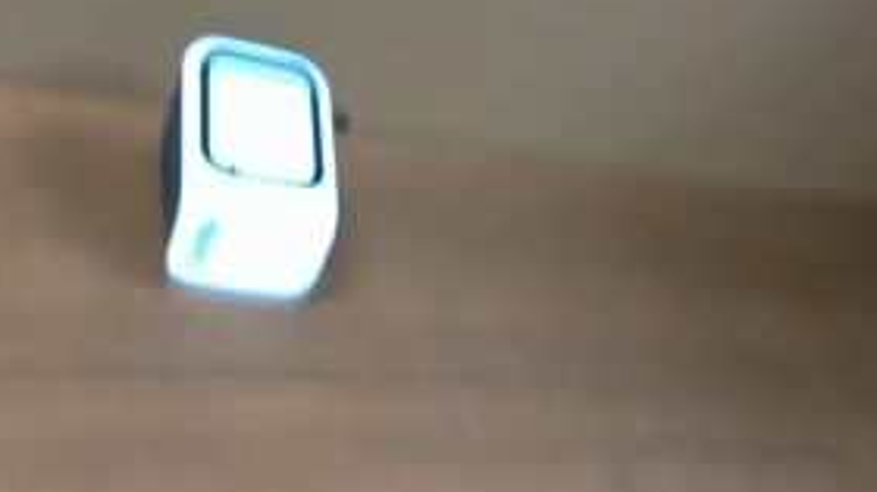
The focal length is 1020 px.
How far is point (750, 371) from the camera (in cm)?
70.7
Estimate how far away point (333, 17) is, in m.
0.658
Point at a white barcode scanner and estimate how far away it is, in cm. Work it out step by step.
Pixel: (245, 148)
Edge pixels: (250, 42), (250, 296)
Apparent size = 296 - 42 = 254 px
Actual size ≈ 14.3 cm
Distance = focal length * actual size / apparent size = 1020 * 14.3 / 254 = 57.4 cm
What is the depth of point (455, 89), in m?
0.733
